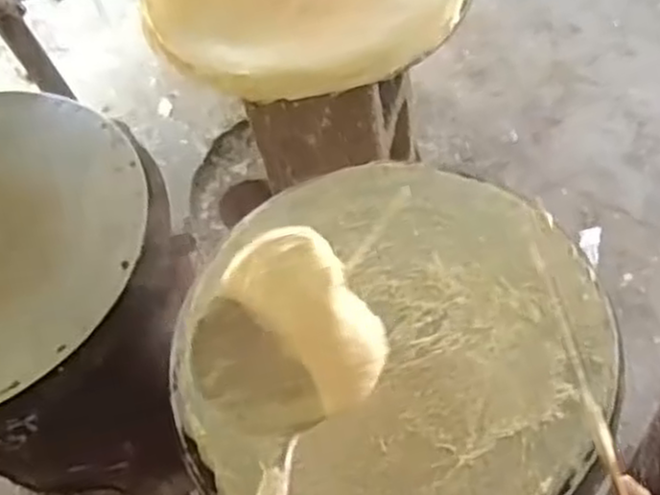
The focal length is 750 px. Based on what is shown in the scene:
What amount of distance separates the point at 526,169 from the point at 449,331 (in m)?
1.186

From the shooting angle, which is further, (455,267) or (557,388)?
(455,267)

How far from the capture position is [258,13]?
0.900m

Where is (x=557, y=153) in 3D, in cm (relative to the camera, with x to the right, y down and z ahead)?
(56.0, -23.0, 177.7)

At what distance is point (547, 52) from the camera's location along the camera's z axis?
2023mm

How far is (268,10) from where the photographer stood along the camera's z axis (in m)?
0.902

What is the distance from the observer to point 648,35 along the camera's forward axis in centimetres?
185.9

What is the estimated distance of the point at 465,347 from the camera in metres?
0.656

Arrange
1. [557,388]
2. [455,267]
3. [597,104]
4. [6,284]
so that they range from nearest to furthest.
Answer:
[557,388]
[455,267]
[6,284]
[597,104]

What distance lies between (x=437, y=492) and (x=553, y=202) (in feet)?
3.807

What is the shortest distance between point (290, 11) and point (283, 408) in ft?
1.823

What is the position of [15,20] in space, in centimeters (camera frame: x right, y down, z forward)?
(-56.4, -41.6, 147.2)

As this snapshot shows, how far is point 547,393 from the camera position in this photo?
627mm

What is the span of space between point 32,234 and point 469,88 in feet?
4.492

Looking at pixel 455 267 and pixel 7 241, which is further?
pixel 7 241

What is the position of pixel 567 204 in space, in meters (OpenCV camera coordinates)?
(0.541, -0.098, 1.644)

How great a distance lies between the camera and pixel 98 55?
7.684 ft

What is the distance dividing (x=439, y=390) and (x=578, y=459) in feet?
0.425

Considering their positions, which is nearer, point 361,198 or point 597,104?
point 361,198

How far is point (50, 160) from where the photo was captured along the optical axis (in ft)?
2.750

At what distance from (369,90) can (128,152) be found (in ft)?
0.963

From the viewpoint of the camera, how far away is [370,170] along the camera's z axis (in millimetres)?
778

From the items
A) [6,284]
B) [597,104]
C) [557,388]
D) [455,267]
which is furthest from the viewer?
[597,104]
